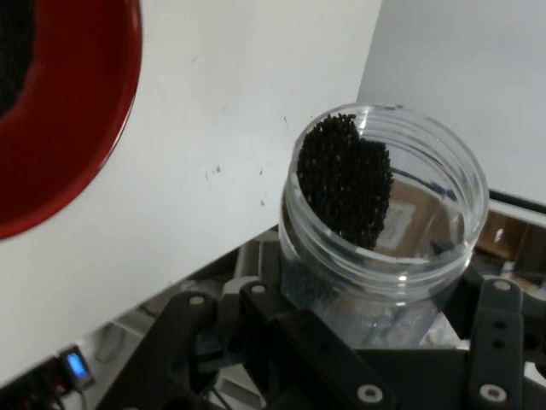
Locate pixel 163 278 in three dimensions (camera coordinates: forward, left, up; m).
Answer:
(0.469, 0.100, -0.067)

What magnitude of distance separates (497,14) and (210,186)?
0.684 m

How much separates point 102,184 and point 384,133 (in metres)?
0.237

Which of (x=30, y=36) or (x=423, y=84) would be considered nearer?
(x=30, y=36)

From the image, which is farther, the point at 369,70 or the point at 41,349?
the point at 369,70

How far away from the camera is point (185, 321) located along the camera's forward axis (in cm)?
13.1

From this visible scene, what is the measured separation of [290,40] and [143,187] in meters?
0.248

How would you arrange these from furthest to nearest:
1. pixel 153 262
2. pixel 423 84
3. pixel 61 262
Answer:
pixel 423 84 > pixel 153 262 > pixel 61 262

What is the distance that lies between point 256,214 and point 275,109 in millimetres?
126

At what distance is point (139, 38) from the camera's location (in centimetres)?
26.4

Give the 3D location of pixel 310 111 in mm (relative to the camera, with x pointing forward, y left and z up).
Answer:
(659, -47, 119)

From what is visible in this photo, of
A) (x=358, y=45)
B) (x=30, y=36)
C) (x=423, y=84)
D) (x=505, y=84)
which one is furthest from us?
(x=423, y=84)

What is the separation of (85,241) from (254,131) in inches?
9.14

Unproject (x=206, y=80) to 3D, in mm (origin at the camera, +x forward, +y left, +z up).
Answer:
(436, 56, 104)

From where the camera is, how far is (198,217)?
0.492 m

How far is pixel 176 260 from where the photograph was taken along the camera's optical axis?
479 mm

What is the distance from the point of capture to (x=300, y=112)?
634 mm

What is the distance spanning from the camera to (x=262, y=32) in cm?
49.3

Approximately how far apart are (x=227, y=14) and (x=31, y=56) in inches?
8.11

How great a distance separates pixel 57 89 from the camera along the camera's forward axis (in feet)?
0.890

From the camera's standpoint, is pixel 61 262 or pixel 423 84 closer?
pixel 61 262

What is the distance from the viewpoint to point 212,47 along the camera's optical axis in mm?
430

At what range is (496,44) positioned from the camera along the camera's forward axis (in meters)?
0.931
